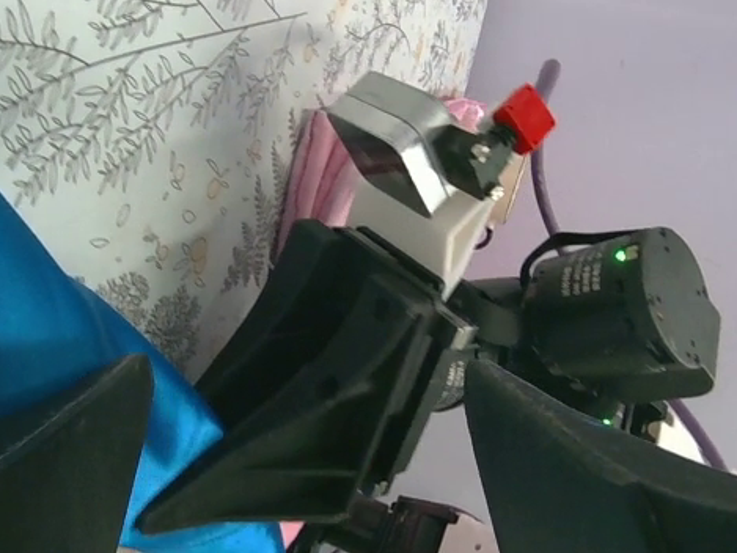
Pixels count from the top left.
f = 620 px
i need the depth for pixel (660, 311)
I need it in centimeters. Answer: 23.6 centimeters.
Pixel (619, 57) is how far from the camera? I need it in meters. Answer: 0.700 meters.
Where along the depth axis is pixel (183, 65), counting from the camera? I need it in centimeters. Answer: 19.2 centimeters.
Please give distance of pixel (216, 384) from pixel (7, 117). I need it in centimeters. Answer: 12.6 centimeters.
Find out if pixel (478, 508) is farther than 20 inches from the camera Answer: Yes.
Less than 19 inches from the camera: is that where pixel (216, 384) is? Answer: Yes.
